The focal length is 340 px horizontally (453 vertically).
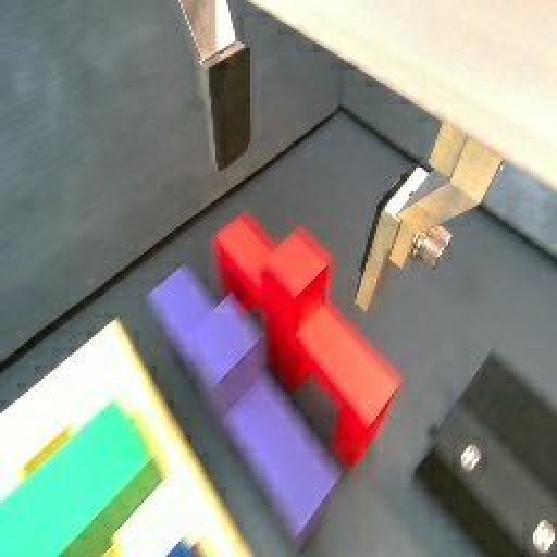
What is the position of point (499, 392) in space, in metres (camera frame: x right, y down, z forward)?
(0.168, 0.062, 0.249)

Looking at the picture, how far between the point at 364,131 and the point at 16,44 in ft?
1.236

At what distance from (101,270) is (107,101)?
4.78 inches

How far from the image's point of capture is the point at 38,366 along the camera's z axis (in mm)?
295

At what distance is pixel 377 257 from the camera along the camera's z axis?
121mm

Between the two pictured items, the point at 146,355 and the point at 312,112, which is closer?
the point at 146,355

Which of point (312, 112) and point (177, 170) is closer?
point (177, 170)

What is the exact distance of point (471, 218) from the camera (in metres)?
0.371

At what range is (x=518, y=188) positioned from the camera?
1.158 feet

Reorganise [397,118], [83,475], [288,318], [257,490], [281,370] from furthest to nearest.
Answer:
[397,118]
[281,370]
[257,490]
[288,318]
[83,475]

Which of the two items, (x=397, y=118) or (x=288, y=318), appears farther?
(x=397, y=118)

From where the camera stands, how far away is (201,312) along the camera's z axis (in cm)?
23.7

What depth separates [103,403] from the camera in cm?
22.0

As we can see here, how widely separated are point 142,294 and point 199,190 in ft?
0.337

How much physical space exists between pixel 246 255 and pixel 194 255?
0.110m

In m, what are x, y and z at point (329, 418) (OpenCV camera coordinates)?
(0.046, 0.082, 0.268)

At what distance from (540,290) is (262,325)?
0.273 metres

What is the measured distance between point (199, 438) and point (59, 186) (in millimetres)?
209

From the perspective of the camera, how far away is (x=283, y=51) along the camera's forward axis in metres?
0.415

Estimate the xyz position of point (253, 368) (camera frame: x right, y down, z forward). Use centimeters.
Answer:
(-1.1, 3.9, 20.1)

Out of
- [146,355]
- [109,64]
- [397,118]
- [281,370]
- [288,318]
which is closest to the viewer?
[288,318]

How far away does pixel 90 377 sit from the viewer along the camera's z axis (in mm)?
229

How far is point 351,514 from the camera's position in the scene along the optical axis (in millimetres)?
236
